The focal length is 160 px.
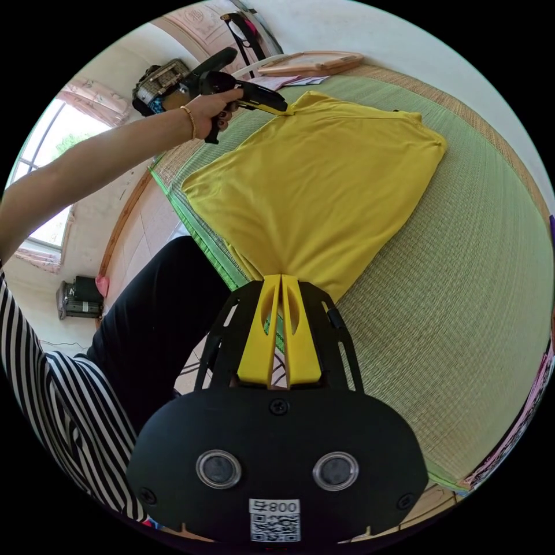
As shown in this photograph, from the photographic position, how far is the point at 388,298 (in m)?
0.177

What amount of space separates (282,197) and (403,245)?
188mm

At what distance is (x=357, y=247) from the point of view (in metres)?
0.183

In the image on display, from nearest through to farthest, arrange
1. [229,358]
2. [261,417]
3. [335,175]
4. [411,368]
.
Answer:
[261,417] < [229,358] < [411,368] < [335,175]

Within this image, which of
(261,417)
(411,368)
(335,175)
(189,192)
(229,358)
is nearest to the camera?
(261,417)

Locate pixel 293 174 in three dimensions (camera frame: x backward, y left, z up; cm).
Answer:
(-22.9, -2.2, 17.5)

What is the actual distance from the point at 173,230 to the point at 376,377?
1702 mm

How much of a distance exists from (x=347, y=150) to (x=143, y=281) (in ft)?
1.557

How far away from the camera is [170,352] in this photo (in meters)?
0.272

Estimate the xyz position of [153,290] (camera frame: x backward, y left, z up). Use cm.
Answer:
(-27.8, 26.1, -1.6)

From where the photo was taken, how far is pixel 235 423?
39mm

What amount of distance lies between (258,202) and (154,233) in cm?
183.7

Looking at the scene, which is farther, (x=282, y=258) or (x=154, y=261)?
(x=154, y=261)

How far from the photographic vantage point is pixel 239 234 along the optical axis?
9.04 inches

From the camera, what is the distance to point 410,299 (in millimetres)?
166

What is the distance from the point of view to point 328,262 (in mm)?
191

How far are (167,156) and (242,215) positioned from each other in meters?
0.622

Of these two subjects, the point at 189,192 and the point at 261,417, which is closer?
the point at 261,417

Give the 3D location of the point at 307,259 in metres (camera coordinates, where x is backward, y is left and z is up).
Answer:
(-0.200, -0.035, 0.029)

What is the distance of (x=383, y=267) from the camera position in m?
0.186

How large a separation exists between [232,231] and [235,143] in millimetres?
301

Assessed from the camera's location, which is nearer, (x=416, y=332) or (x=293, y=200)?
(x=416, y=332)

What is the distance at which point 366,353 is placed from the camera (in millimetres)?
172
